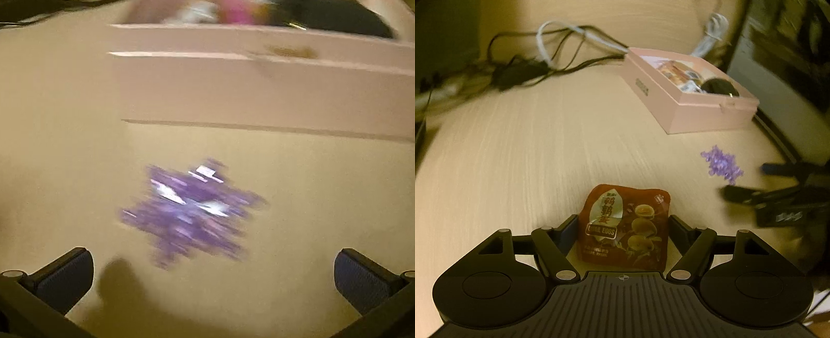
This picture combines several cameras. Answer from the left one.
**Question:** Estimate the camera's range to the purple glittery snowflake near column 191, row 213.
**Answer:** 7 in

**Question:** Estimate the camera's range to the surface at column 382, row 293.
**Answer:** 4 in

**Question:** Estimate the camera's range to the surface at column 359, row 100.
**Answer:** 8 in

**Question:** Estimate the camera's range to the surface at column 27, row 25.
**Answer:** 14 in

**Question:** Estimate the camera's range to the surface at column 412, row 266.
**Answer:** 6 in

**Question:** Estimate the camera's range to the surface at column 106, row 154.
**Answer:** 8 in

